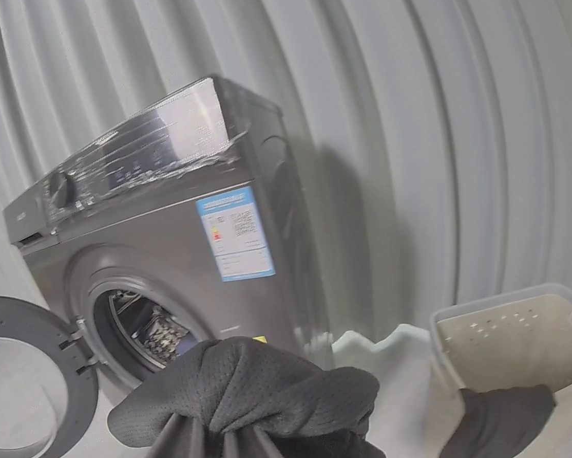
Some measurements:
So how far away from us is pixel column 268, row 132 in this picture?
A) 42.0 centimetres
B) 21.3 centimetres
A
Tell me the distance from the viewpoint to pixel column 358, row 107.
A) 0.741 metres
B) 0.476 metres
A
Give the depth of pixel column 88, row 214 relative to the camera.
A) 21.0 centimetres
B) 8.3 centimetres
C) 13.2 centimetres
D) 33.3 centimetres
D
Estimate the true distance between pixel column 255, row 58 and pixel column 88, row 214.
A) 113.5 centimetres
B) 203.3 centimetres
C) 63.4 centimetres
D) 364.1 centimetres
C
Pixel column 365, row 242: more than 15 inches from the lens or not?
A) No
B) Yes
B
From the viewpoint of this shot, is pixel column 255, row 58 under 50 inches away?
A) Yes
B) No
A
